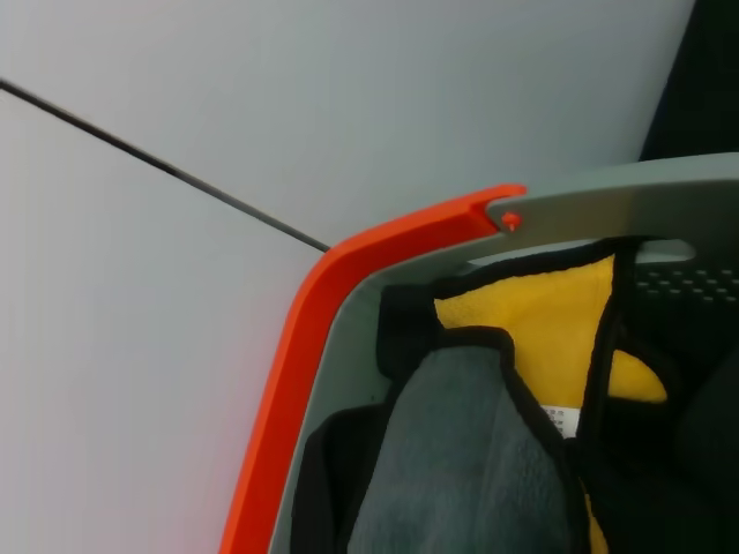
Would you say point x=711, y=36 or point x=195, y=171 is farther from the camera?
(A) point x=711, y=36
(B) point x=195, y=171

A

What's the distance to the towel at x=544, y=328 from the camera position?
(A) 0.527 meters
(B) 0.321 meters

B

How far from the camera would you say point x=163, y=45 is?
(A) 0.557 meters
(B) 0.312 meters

B

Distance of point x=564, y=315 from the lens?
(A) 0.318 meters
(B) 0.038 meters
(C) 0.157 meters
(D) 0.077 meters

A

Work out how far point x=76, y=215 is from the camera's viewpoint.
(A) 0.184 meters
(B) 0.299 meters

B

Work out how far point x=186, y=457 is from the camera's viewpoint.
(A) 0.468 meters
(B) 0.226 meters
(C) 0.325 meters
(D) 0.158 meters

C

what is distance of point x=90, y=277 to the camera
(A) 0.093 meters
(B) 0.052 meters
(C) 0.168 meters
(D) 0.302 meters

D

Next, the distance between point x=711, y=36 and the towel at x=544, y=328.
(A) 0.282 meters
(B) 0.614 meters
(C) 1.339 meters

A

